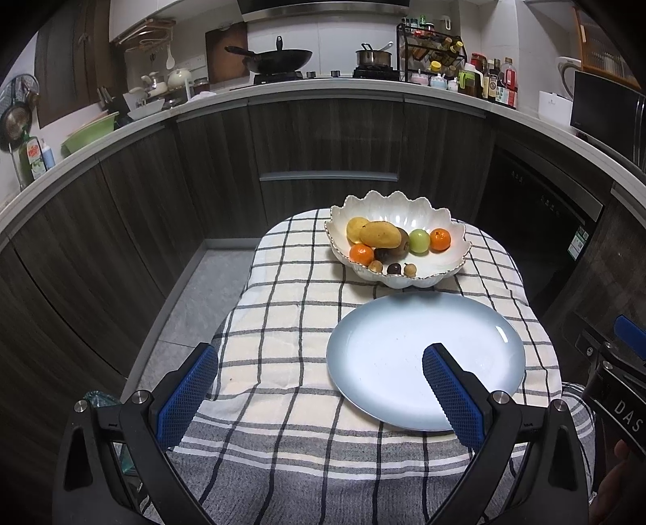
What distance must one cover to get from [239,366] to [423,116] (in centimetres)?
99.9

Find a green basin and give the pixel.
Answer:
(87, 135)

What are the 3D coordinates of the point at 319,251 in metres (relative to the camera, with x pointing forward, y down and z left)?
(0.516, -0.048, 0.002)

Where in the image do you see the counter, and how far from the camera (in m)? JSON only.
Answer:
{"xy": [151, 126], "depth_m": 0.697}

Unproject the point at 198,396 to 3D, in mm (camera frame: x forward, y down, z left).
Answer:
(82, 49, 49)

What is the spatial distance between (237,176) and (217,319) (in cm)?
64.1

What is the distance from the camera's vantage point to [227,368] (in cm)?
32.7

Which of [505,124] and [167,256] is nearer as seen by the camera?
[505,124]

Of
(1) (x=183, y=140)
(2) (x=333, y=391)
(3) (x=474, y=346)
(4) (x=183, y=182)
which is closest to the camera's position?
(2) (x=333, y=391)

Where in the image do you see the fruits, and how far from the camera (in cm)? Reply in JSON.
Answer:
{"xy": [379, 234], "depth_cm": 43.1}

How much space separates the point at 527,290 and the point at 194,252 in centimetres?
148.9

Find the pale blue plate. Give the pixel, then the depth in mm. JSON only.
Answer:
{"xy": [387, 323], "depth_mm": 373}

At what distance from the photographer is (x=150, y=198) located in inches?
31.47

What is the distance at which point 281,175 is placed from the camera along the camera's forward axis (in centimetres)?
100.1

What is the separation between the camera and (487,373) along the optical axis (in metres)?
0.289

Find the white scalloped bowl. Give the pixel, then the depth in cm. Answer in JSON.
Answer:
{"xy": [403, 210], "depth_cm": 55.4}

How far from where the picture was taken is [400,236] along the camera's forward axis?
1.403ft

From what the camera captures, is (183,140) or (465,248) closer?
(465,248)

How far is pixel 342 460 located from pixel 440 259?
404mm

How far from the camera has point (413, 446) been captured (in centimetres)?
23.5

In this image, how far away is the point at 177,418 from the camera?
0.065 m

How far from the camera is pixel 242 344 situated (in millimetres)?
358
